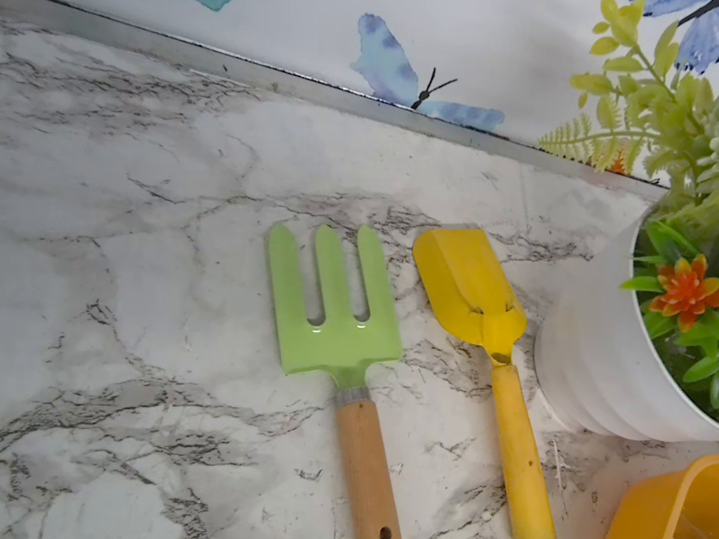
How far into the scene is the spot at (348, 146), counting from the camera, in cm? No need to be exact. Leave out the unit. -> 34
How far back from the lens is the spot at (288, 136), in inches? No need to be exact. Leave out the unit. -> 13
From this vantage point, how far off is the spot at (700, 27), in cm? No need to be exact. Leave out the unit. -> 31
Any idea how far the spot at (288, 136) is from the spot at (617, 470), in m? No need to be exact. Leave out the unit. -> 0.32
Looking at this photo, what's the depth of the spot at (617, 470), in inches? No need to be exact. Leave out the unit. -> 11
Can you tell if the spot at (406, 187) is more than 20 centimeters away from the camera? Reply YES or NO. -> YES
